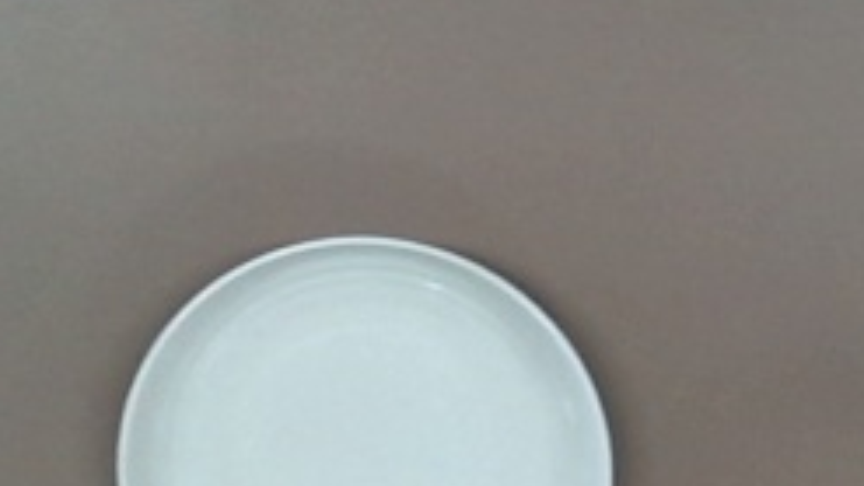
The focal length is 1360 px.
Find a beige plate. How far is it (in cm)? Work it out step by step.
Position in the image: (365, 470)
Edge pixels: (117, 473), (613, 473)
Apparent span = 613 - 117 = 496 px
Real span ≈ 20.1 cm
Distance = focal length * real span / apparent span = 1360 * 20.1 / 496 = 55.1 cm
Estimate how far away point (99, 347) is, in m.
0.56
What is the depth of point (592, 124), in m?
0.54
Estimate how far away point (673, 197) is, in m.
0.55
